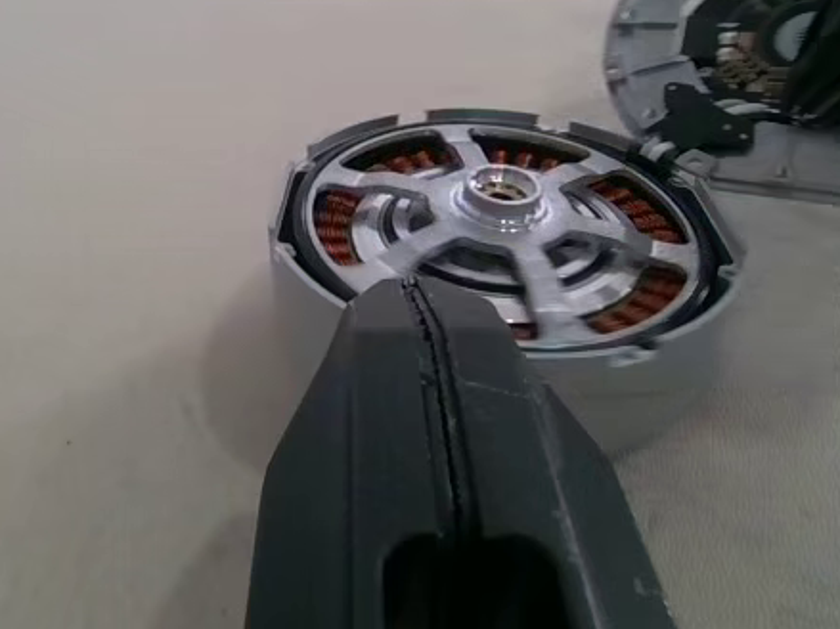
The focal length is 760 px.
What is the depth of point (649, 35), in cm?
18.1
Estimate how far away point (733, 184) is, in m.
0.17
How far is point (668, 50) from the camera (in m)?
0.18
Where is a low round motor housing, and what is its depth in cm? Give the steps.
Position in the image: (599, 249)
Edge pixels: (278, 210), (718, 318)
Size in the image = sqrt((718 - 278)^2 + (318 - 210)^2) = 453 px
True size ≈ 8.3 cm
Distance from the camera = focal length * true size / size in the image = 760 * 8.3 / 453 = 13.9 cm
